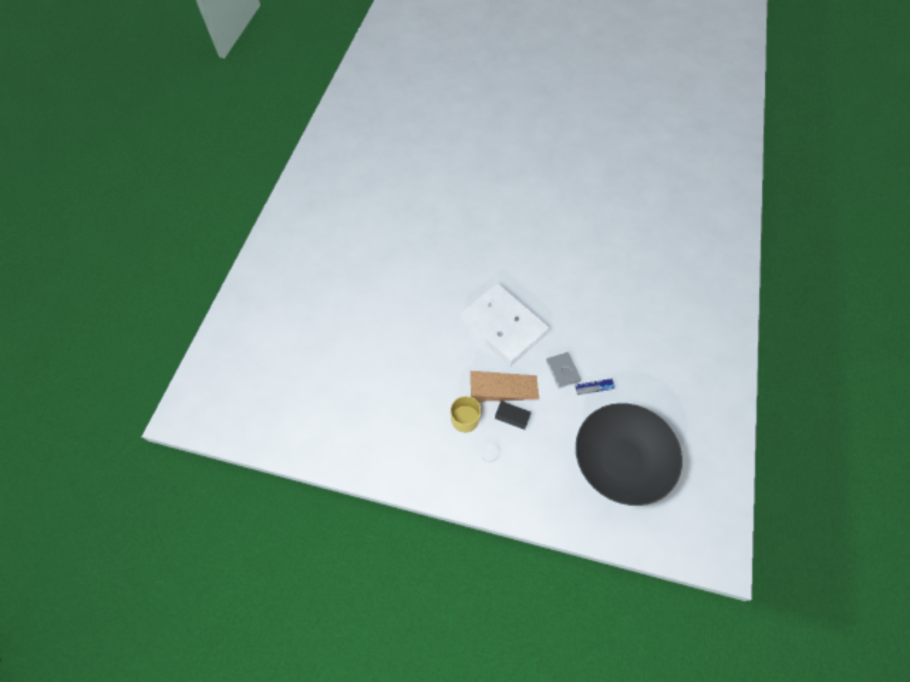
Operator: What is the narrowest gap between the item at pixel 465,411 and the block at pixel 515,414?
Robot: 2.7 centimetres
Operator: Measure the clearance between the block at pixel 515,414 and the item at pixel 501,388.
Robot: 0.8 centimetres
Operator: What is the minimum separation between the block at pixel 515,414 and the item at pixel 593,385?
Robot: 10.2 centimetres
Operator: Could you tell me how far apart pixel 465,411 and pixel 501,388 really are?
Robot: 8.0 centimetres
